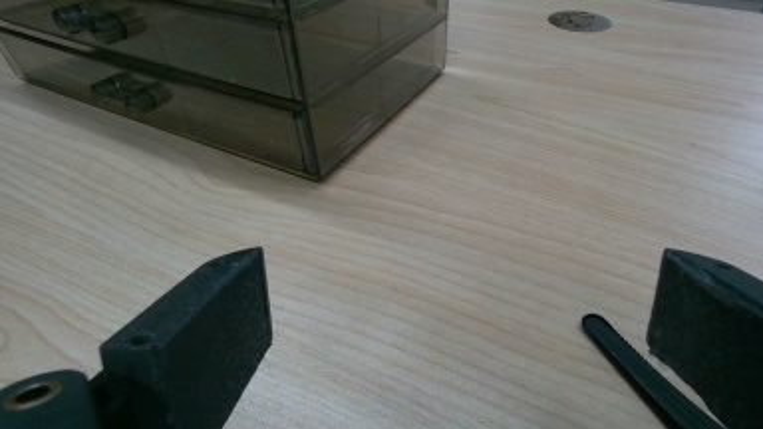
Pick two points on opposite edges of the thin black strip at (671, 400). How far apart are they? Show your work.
Actual size: about 1.0 cm
Edges: (656, 415), (681, 391)
Size in pixels = sqrt((681 - 656)^2 + (415 - 391)^2) = 35 px
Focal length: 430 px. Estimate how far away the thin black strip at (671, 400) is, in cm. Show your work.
Distance = focal length * actual size / size in pixels = 430 * 1.0 / 35 = 12.3 cm
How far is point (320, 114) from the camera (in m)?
0.177
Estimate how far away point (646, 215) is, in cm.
18.0
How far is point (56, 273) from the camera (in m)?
0.159
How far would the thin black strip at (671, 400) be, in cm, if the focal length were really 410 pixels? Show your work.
Distance = focal length * actual size / size in pixels = 410 * 1.0 / 35 = 11.7 cm
